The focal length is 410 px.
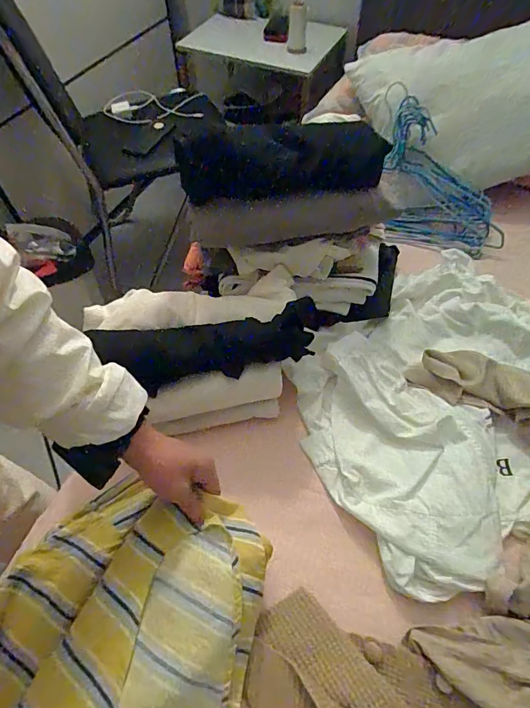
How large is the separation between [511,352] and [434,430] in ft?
0.70

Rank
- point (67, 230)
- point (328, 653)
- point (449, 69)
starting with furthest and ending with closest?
point (67, 230), point (449, 69), point (328, 653)

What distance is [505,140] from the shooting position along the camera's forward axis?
0.77 meters

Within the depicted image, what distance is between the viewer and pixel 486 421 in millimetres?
582

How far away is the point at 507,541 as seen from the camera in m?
0.52

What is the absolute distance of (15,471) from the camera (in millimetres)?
684

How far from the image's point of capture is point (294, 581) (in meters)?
0.51

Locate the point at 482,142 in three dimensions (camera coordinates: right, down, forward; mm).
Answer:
(408, -397, 775)

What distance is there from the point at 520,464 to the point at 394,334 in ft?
0.87

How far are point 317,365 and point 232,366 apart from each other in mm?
140

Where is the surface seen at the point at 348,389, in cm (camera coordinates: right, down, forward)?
(12.5, 5.3, 61.4)

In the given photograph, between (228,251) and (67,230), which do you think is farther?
(67,230)

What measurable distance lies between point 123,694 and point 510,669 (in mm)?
393

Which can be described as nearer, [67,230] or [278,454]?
[278,454]

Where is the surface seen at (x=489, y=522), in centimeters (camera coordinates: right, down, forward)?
(27.8, 20.9, 51.1)

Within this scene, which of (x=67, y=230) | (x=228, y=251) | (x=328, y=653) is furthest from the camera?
(x=67, y=230)

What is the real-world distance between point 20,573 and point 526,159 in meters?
1.03

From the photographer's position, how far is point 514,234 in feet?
2.52

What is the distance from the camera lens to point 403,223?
81.1 cm

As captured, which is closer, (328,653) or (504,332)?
(328,653)

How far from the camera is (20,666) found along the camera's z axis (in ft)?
1.44

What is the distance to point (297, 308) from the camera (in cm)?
55.6

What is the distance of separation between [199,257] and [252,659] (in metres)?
0.53
